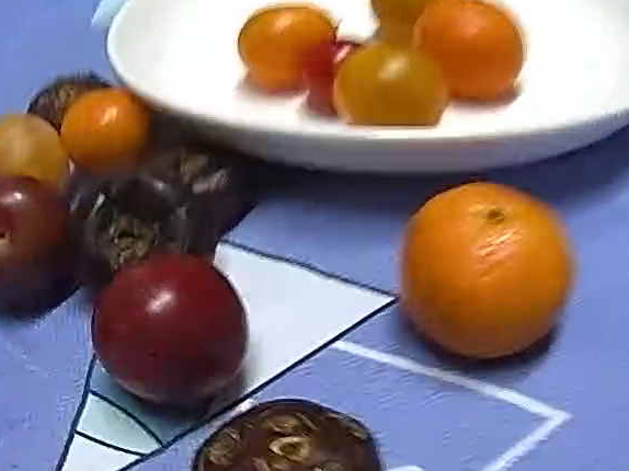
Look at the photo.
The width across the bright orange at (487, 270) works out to 4 cm.
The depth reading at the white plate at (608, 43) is 27 cm.
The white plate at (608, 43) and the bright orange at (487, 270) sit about 19 cm from each other.
